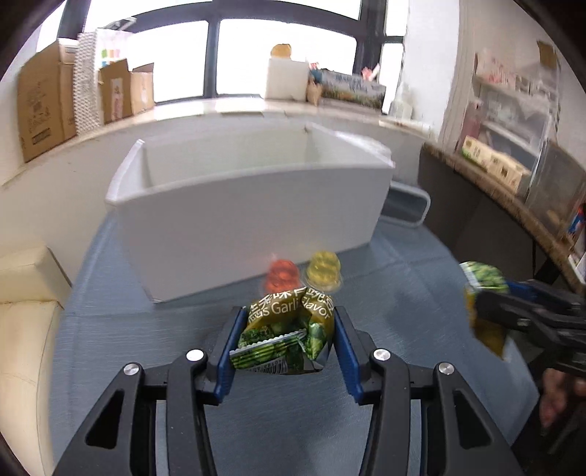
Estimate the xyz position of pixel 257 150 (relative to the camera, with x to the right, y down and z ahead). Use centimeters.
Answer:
(-5.2, -17.2, 34.6)

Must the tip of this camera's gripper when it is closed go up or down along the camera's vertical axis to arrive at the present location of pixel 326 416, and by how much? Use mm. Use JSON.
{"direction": "down", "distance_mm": 91}

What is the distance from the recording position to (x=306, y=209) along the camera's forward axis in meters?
0.210

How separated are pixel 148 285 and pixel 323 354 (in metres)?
0.170

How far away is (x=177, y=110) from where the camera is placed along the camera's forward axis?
1.519 feet

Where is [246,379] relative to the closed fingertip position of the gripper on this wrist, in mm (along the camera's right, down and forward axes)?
(-34, 66, 28)

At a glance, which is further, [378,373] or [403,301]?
[403,301]

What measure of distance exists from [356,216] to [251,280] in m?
0.138

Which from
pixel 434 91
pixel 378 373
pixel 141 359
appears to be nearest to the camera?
pixel 378 373

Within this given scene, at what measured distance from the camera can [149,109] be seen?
585 mm

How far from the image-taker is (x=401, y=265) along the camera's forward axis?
27.7cm

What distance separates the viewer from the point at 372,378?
68mm

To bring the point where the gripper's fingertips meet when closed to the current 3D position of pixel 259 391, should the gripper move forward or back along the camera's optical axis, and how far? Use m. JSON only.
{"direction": "forward", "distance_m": 0.021}

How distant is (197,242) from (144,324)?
3.97 inches

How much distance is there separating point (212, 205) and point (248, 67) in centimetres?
97.1

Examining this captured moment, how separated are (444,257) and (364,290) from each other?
0.182 meters

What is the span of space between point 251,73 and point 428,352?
1.110 metres

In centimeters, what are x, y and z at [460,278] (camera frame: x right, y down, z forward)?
(25.9, 3.8, 26.8)

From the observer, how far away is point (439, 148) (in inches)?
20.94

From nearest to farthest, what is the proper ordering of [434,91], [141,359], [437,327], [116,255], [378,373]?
[378,373] → [141,359] → [437,327] → [116,255] → [434,91]

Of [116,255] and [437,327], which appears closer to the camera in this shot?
[437,327]

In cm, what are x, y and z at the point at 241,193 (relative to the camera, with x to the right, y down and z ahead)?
(-3.7, -4.6, 16.8)

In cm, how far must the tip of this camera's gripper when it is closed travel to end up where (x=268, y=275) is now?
8.5

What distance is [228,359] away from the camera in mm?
79

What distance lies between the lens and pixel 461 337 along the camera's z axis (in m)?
0.194

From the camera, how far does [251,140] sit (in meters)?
0.329

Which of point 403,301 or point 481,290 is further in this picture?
point 403,301
